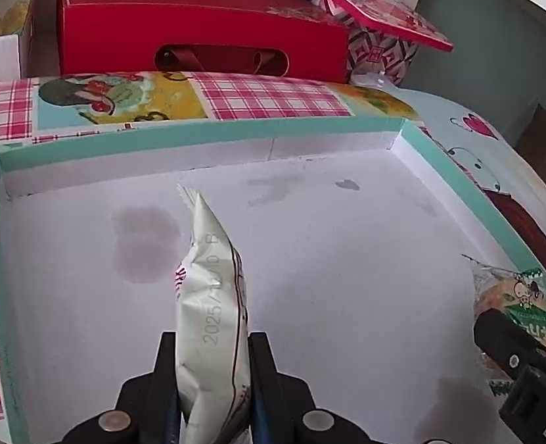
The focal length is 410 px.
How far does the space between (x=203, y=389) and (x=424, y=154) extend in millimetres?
274

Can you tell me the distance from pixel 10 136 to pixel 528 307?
0.31m

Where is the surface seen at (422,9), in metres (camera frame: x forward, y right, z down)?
(0.778, 0.353, -0.473)

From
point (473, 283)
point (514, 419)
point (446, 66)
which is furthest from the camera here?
point (446, 66)

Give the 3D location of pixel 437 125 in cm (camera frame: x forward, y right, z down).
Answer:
(39.4, 17.5, -10.1)

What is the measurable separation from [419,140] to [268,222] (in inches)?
6.29

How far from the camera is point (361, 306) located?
0.665 ft

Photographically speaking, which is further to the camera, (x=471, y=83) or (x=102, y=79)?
(x=471, y=83)

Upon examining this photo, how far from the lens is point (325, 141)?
282mm

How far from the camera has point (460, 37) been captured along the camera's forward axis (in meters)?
0.89

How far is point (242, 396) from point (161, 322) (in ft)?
0.28

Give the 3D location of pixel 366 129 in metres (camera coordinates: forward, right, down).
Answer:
(0.297, 0.073, -0.070)

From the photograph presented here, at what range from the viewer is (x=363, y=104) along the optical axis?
36.2cm

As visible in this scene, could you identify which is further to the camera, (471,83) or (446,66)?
(471,83)

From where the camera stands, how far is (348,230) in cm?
24.0

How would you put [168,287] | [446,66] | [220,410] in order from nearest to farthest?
[220,410]
[168,287]
[446,66]

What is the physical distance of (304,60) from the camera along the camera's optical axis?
1.477 feet

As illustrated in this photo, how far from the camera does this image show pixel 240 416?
0.09m

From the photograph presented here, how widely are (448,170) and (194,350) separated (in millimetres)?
263

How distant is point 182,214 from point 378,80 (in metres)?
0.46

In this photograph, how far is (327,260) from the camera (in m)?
0.22

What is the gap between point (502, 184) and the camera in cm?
34.8

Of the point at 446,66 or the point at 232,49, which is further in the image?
the point at 446,66
